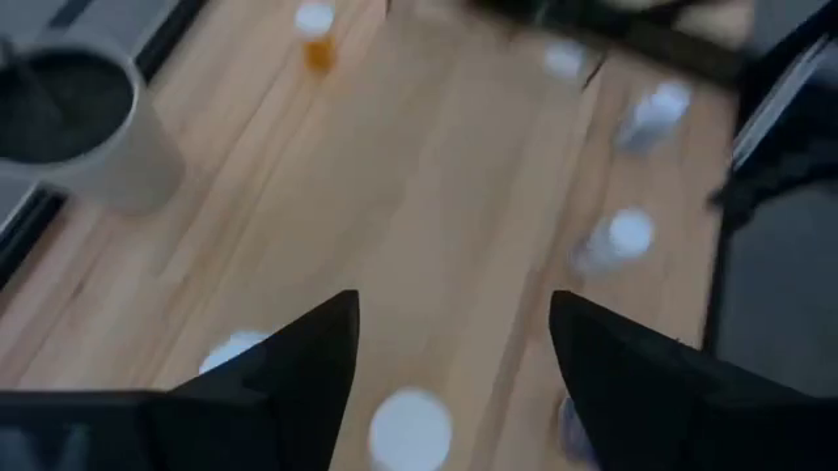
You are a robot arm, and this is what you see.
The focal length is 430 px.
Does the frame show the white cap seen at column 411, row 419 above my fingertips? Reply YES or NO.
NO
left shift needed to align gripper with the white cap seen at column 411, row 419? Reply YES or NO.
YES
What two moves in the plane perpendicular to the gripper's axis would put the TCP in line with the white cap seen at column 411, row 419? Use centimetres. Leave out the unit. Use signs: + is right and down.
(-1.6, 11.8)
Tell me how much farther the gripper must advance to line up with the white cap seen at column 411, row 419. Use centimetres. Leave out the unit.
9.0
